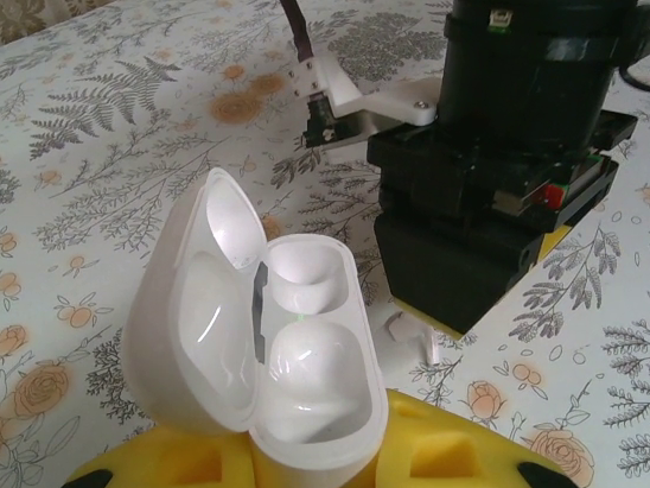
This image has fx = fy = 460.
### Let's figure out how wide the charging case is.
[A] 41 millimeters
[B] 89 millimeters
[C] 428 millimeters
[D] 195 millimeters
A

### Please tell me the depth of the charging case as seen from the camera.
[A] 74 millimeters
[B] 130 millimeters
A

